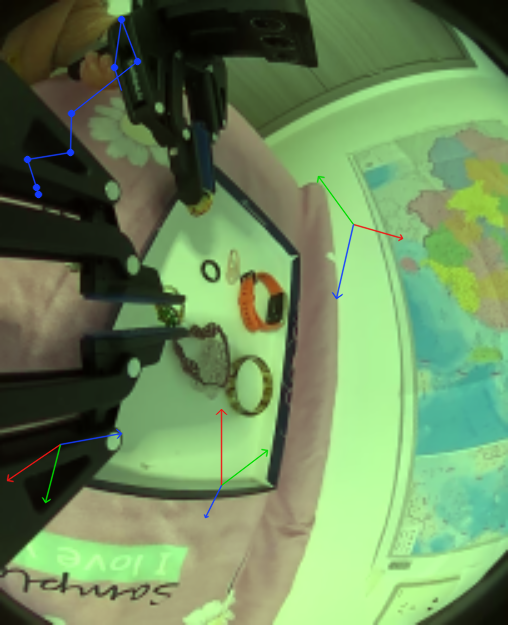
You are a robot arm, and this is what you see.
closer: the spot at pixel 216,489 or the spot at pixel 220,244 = spot at pixel 216,489
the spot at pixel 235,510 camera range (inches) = 7
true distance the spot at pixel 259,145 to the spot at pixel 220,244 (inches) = 13
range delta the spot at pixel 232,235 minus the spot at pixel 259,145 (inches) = -5
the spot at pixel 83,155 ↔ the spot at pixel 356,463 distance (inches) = 14
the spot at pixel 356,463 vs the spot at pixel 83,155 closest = spot at pixel 83,155
